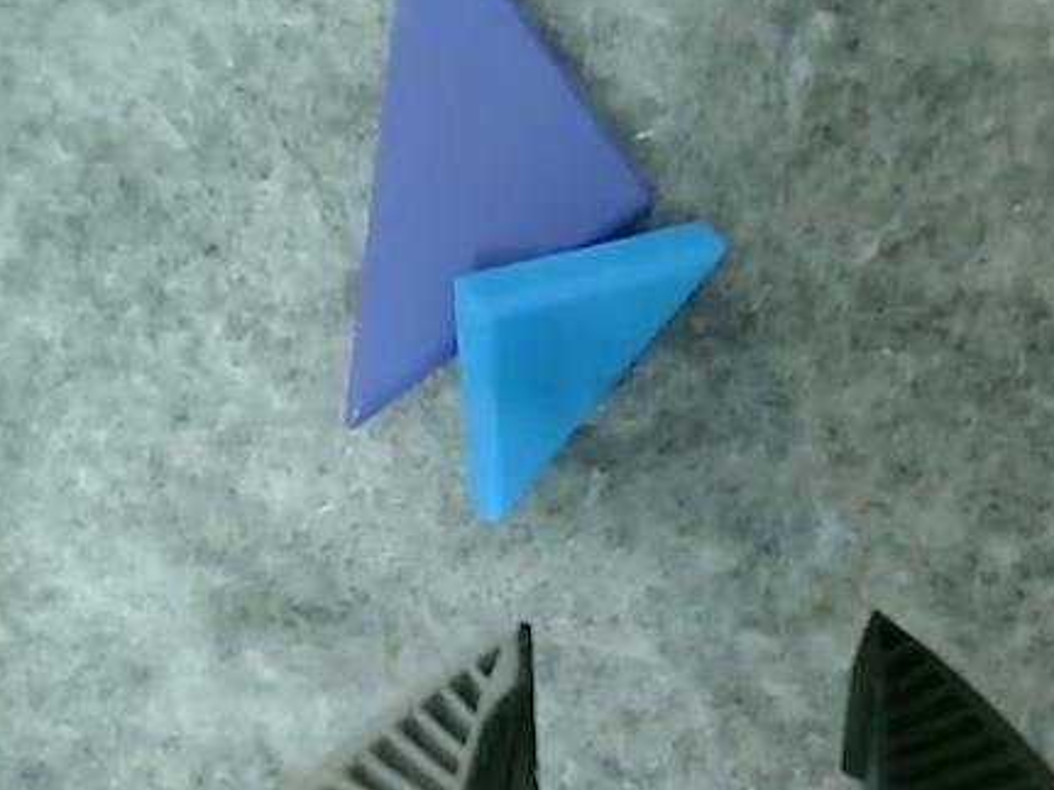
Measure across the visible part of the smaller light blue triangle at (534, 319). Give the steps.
Physical size ≈ 2.3 cm
Endpoints: (480, 273), (612, 385)
Apparent size = √((612 − 480)² + (385 − 273)²) = 173 px
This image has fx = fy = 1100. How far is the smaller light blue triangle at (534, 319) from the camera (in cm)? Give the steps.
Depth = focal length × physical size ÷ apparent size = 1100 × 2.3 ÷ 173 = 14.6 cm
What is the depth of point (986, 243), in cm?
14.9
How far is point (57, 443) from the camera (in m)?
0.152
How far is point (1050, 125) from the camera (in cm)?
14.7
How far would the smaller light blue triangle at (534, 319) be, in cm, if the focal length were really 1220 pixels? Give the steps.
Depth = focal length × physical size ÷ apparent size = 1220 × 2.3 ÷ 173 = 16.2 cm
